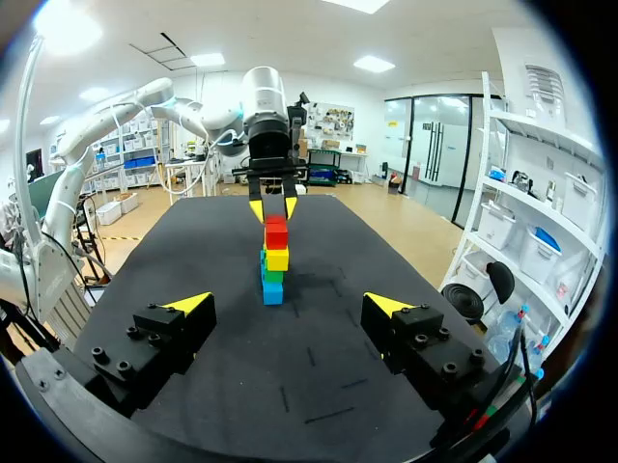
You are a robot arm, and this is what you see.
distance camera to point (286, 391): 17.8 centimeters
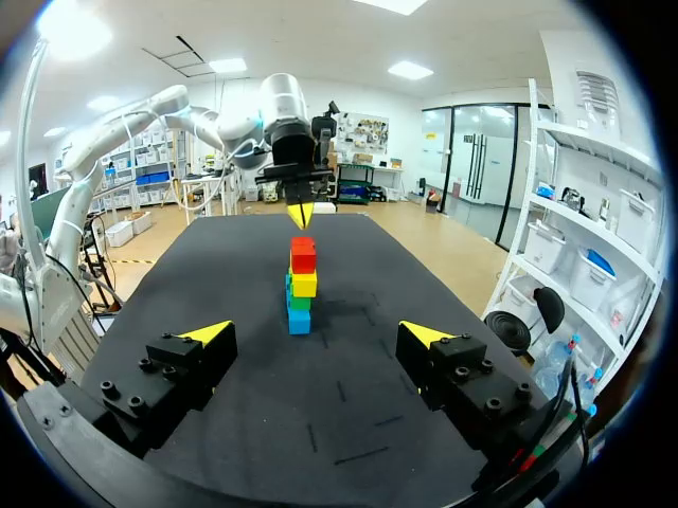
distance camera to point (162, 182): 338.2 centimeters
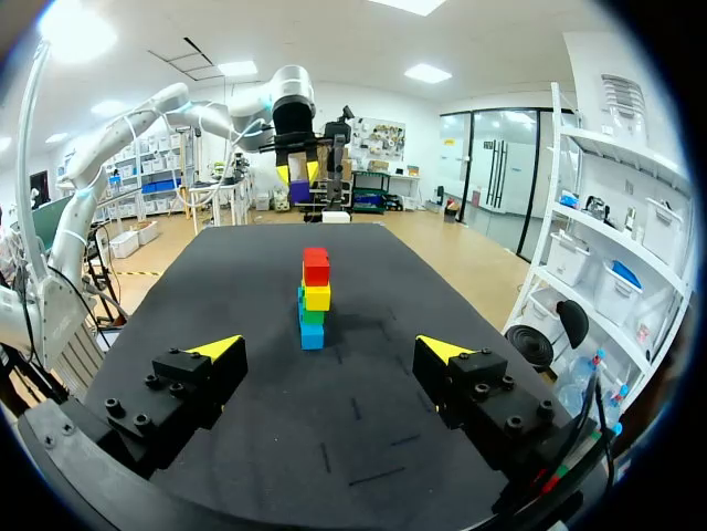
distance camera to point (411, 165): 460.3 centimeters
